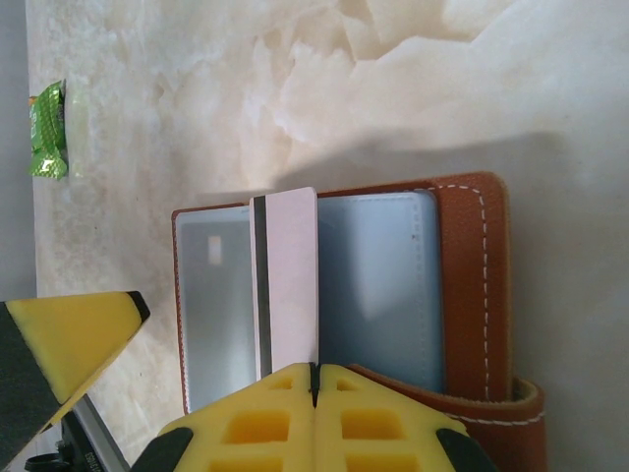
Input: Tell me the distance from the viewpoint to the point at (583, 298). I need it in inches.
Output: 3.0 inches
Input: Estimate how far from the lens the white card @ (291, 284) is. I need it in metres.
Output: 0.111 metres
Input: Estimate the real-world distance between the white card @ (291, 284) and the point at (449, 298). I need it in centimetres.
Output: 4.5 centimetres
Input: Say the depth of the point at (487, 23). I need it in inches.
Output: 3.3 inches
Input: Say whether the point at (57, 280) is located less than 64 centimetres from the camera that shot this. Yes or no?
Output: yes
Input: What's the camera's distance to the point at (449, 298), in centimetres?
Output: 8.3 centimetres
